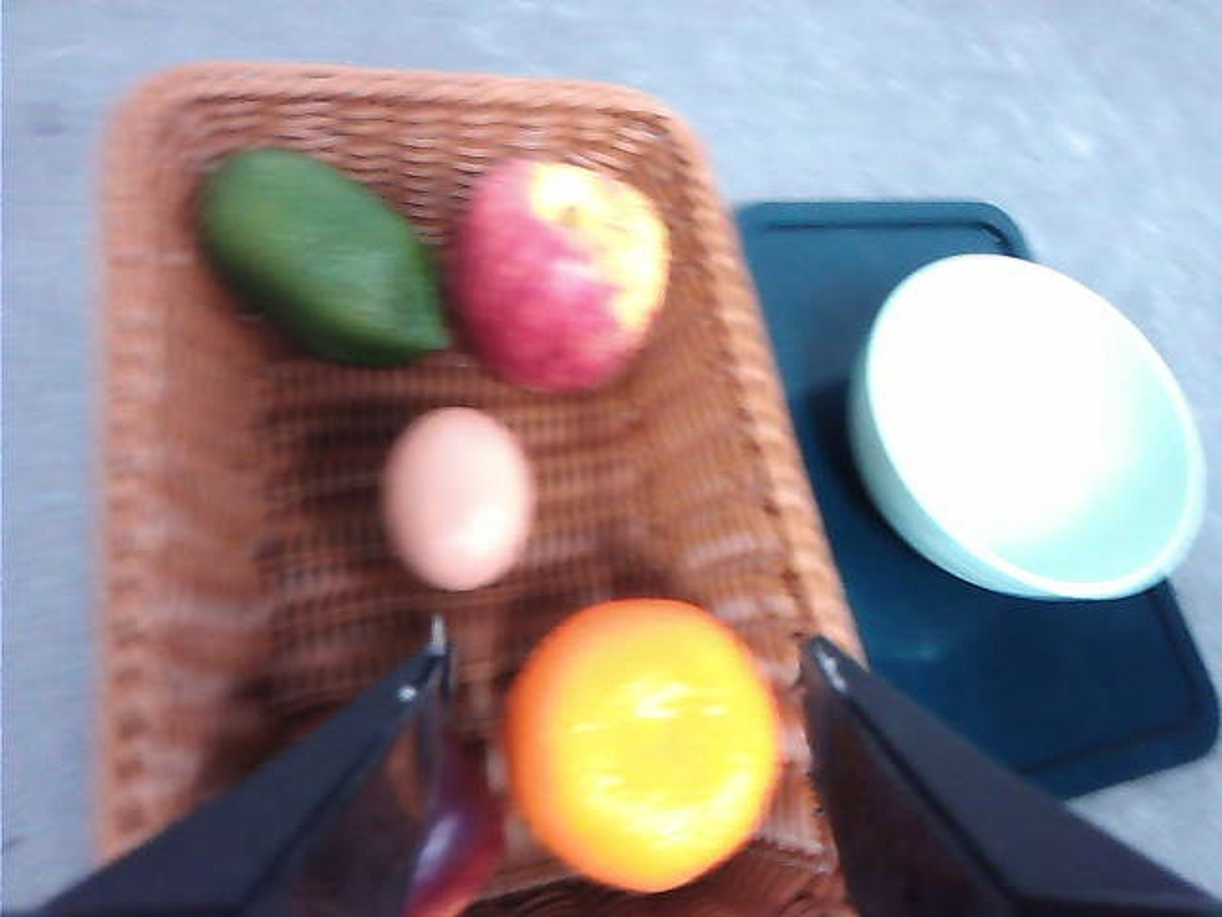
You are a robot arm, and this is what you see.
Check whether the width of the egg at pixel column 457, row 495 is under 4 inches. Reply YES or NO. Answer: YES
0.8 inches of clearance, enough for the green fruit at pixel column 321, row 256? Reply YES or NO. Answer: NO
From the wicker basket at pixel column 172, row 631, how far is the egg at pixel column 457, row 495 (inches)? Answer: 3.2 inches
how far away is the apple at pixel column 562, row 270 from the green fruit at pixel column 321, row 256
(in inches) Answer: The distance is about 2.9 inches.
